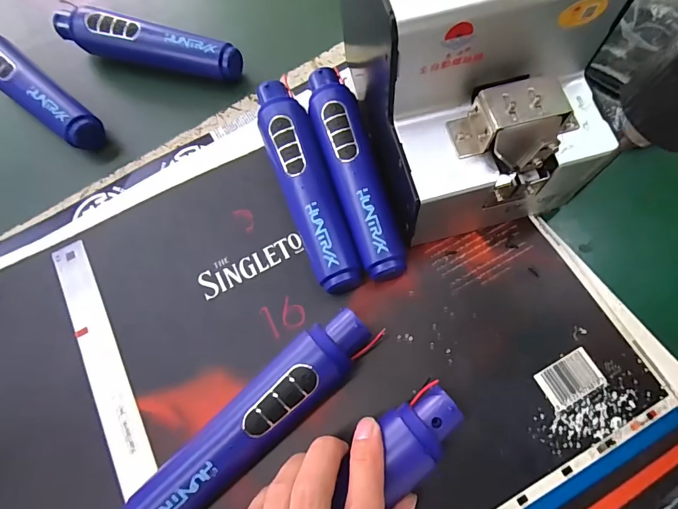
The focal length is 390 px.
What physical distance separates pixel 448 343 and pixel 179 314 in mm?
195

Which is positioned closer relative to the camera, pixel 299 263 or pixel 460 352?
pixel 460 352

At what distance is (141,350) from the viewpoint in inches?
11.36

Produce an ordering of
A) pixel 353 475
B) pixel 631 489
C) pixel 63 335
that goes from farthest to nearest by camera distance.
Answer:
pixel 63 335
pixel 631 489
pixel 353 475

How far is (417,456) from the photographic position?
0.705ft

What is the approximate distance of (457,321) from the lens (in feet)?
0.879

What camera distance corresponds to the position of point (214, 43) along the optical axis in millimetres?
351

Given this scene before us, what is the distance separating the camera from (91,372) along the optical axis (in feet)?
0.939

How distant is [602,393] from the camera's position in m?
0.238

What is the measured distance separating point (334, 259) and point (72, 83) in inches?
13.93

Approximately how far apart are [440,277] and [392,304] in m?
0.041

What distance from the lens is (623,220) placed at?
31.2 cm

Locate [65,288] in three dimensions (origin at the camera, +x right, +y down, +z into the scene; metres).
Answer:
(-0.206, 0.026, 0.314)

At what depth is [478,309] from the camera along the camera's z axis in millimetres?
269

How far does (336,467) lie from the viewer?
20.4cm

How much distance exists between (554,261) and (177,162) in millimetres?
310

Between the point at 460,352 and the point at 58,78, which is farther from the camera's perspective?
the point at 58,78

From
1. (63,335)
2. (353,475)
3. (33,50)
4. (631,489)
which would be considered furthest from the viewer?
(33,50)

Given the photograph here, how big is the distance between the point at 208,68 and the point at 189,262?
0.173m

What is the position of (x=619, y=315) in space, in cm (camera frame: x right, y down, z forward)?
(19.4, 4.2, 25.4)

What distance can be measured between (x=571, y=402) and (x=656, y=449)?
5.6cm

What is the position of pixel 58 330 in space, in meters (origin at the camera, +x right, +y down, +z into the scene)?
(-0.200, 0.054, 0.297)

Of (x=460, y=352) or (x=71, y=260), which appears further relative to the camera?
(x=71, y=260)
